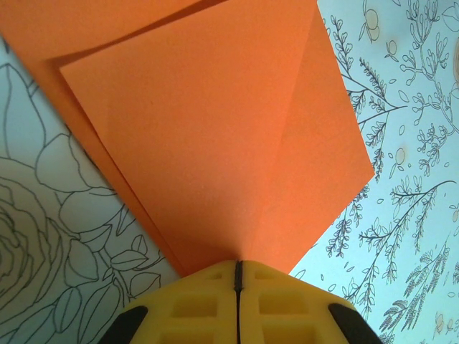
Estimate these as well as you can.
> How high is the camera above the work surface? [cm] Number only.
7.7
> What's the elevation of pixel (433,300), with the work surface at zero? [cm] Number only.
0.0
